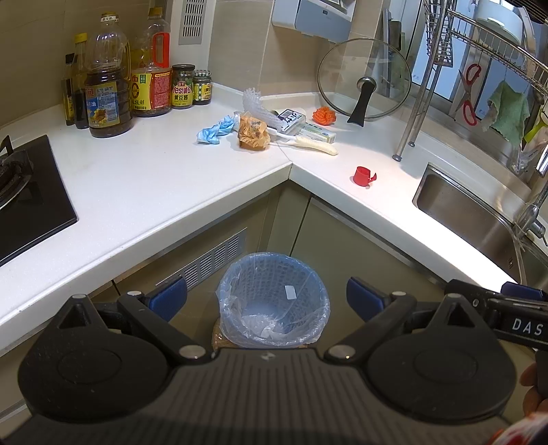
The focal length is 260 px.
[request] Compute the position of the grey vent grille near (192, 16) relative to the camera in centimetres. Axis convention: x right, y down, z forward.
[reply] (-21.1, -57.3, 54.0)
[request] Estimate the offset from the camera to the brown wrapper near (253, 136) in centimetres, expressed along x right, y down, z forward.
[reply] (-2.5, -15.6, 48.2)
